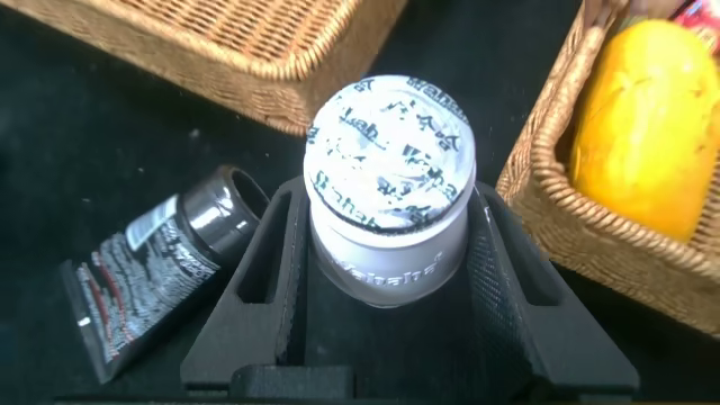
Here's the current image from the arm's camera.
Can you see the small white drink bottle? (Y/N)
Y

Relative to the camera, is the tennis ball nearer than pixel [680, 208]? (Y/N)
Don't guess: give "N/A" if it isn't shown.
N/A

